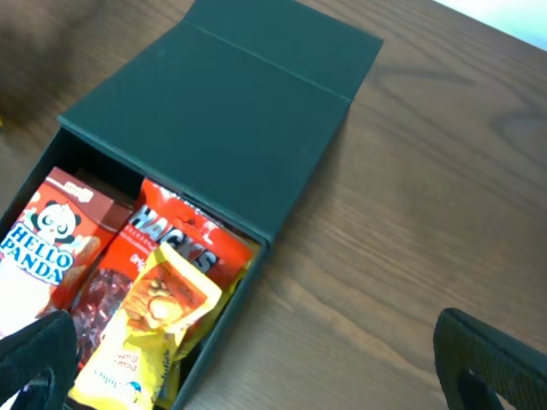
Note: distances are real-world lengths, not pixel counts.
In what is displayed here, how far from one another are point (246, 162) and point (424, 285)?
200 mm

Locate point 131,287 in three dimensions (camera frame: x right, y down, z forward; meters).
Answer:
(-0.102, 0.059, 0.260)

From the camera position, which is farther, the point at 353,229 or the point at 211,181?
the point at 353,229

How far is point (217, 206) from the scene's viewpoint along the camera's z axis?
0.901ft

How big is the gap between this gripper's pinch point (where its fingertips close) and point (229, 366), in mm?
269

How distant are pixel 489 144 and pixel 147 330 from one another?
0.354 metres

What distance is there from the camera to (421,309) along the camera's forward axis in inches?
13.63

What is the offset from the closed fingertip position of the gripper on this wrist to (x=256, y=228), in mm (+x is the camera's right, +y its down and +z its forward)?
(-6, -17, 178)

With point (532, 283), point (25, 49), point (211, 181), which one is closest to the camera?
point (211, 181)

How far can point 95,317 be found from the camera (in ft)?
0.936

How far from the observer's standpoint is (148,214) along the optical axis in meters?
0.312

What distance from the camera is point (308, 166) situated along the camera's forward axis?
1.042ft

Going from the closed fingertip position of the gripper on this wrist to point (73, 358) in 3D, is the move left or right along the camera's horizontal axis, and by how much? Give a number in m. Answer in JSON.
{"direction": "left", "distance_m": 0.045}

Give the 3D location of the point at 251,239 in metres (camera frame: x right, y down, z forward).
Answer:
(-0.018, 0.028, 0.300)

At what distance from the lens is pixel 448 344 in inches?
3.63

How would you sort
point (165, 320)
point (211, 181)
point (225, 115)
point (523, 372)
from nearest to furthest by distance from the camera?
1. point (523, 372)
2. point (165, 320)
3. point (211, 181)
4. point (225, 115)

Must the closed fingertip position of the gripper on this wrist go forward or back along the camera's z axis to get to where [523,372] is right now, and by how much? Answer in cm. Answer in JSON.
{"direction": "back", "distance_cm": 2.7}

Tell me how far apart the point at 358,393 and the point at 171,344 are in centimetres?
17.6

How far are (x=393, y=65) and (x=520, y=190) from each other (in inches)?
6.77

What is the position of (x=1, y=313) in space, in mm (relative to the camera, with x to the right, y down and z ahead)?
(-204, 82, 263)

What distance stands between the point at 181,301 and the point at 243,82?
21.4cm

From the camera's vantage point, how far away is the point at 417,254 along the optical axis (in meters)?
0.354

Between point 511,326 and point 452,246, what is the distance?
3.34 inches

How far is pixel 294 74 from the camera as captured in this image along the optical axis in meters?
0.378

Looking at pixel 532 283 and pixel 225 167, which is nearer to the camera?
pixel 225 167

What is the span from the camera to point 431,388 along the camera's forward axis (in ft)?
1.100

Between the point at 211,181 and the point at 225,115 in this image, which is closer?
the point at 211,181
